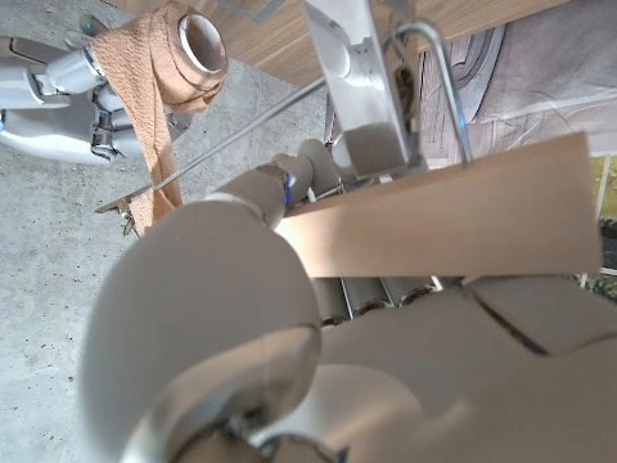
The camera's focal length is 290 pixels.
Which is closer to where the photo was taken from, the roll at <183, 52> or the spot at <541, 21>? roll at <183, 52>
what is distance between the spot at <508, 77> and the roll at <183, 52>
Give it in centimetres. 46.1
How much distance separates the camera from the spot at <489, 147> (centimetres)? 44.1
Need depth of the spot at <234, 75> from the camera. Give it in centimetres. 77.3
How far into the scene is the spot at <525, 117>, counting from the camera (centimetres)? 39.2
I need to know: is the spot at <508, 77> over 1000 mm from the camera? no
